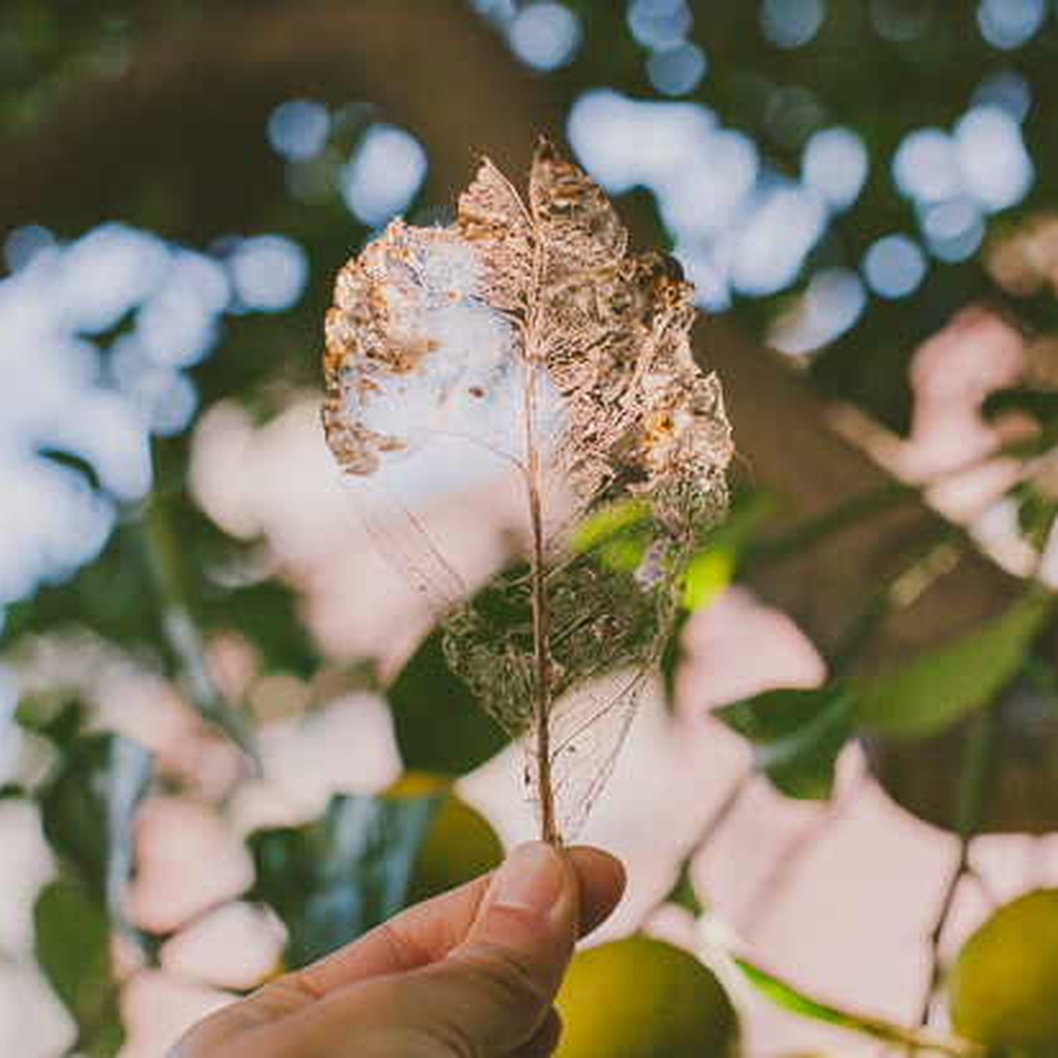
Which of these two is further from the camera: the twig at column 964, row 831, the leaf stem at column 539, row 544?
the twig
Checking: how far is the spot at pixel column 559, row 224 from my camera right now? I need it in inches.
approx. 9.5 in
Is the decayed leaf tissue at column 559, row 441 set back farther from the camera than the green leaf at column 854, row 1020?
no
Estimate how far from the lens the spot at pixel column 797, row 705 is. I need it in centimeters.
approx. 31.0 cm
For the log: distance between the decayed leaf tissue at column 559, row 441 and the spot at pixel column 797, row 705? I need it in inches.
approx. 4.0 in
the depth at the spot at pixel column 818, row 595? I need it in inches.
approx. 18.6 in
